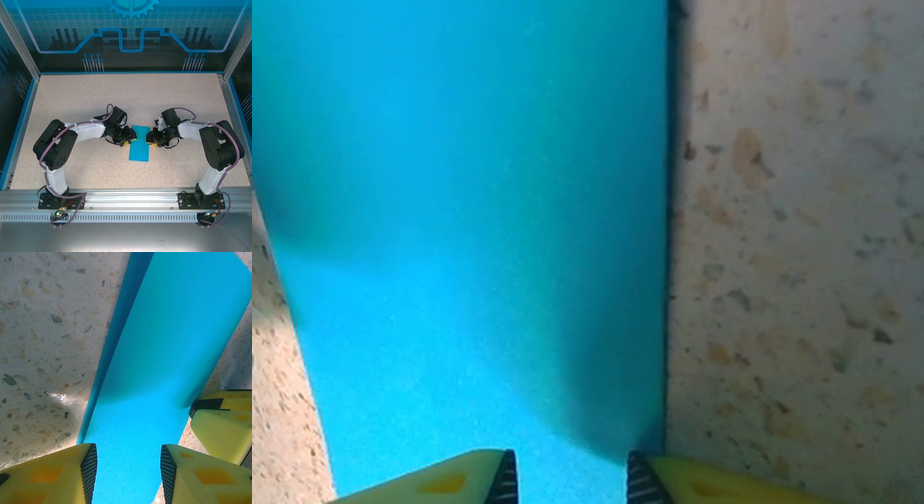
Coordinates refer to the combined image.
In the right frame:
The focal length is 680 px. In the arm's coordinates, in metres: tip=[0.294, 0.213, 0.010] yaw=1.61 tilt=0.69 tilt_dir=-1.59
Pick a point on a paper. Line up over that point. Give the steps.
Paper: pixel (464, 103)
Spot straight below the gripper: (598, 463)
Error right in the image ≈ -0.021 m
Error up in the image ≈ 0.049 m
Image right, in the arm's axes = (cos(yaw), sin(yaw)) = (cos(1.61), sin(1.61)) = (-0.039, 0.999)
Image up, in the arm's axes = (-sin(yaw), cos(yaw)) = (-0.999, -0.039)
Move = error right · image right + error up · image up = -0.021 · (-0.039, 0.999) + 0.049 · (-0.999, -0.039) = (-0.048, -0.023) m
New position = tip + move = (0.294, 0.213) + (-0.048, -0.023) = (0.246, 0.190) m
Distance to move = √((-0.048)² + (-0.023)²) = 0.053 m
Lined up before moving (within 0.02 m)? 0.053 ≥ 0.02, so no
